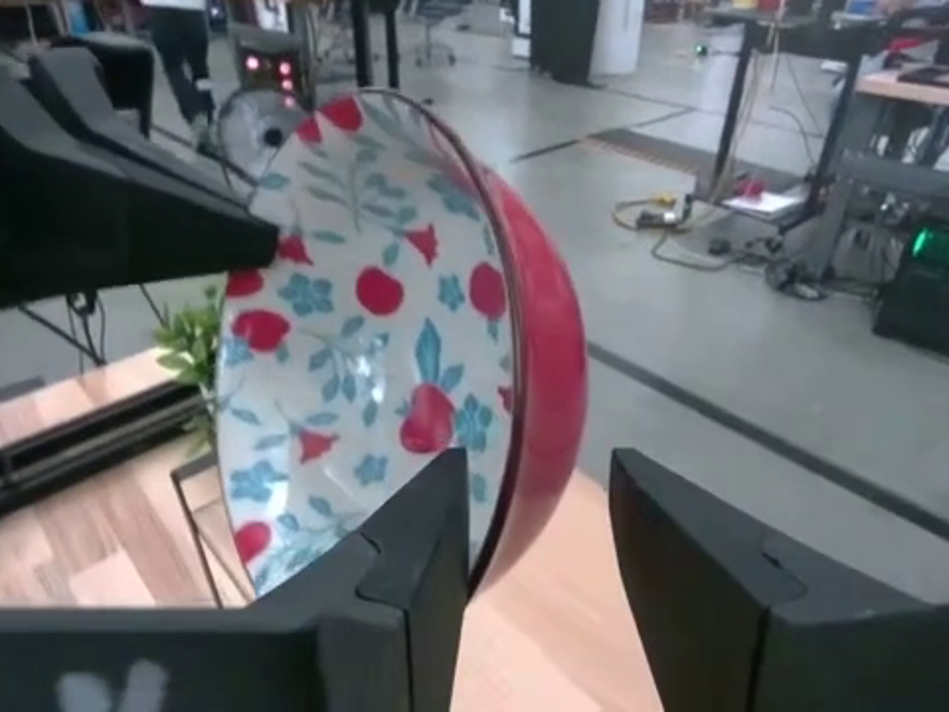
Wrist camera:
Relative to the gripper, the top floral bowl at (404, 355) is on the left.
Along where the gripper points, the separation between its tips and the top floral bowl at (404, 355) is 70 mm.
